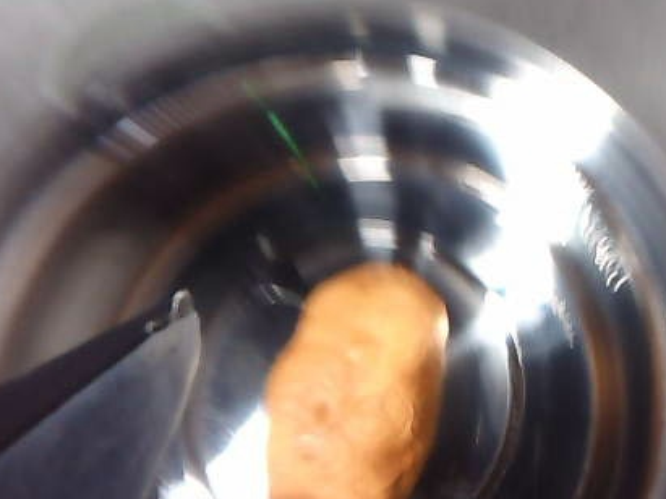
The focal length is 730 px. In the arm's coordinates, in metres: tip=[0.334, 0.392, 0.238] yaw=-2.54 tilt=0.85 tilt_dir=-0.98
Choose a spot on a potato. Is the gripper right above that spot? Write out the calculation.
Potato: at (357, 402)
Where the gripper would land: (430, 423)
Offset right in the picture ≈ -0.024 m
Offset up in the picture ≈ 0.004 m
Picture right, in the arm's axes = (cos(yaw), sin(yaw)) = (cos(-2.54), sin(-2.54)) = (-0.824, -0.566)
Picture up, in the arm's axes = (-sin(yaw), cos(yaw)) = (0.566, -0.824)
Move = offset right · picture right + offset up · picture up = -0.024 · (-0.824, -0.566) + 0.004 · (0.566, -0.824) = (0.022, 0.010) m
New position = tip + move = (0.334, 0.392) + (0.022, 0.010) = (0.356, 0.402) m
Distance to move = √(0.022² + 0.010²) = 0.024 m
Lined up (within 0.02 m)? 0.024 ≥ 0.02, so no
